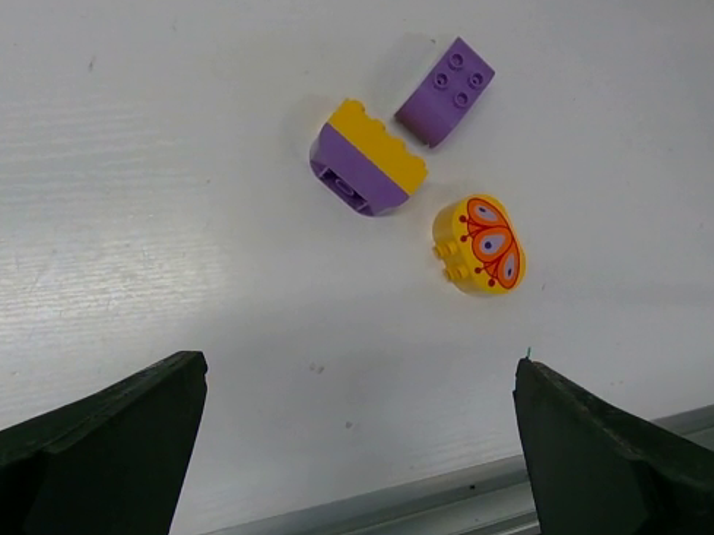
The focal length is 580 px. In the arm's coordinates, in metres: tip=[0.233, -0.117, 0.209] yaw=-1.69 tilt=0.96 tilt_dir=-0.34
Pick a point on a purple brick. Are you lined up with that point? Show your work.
Purple brick: pixel (448, 91)
Going straight down, the gripper lands at: (269, 347)
Gap right in the picture ≈ 0.096 m
Gap up in the picture ≈ 0.149 m
Picture right, in the arm's axes = (cos(yaw), sin(yaw)) = (cos(-1.69), sin(-1.69)) = (-0.119, -0.993)
Picture up, in the arm's axes = (-sin(yaw), cos(yaw)) = (0.993, -0.119)
Move = gap right * picture right + gap up * picture up = 0.096 * (-0.119, -0.993) + 0.149 * (0.993, -0.119) = (0.137, -0.113) m
New position = tip + move = (0.233, -0.117) + (0.137, -0.113) = (0.370, -0.230) m
Length of the move = sqrt(0.137^2 + (-0.113)^2) = 0.178 m
Lined up (within 0.02 m)? 0.178 >= 0.02, so no
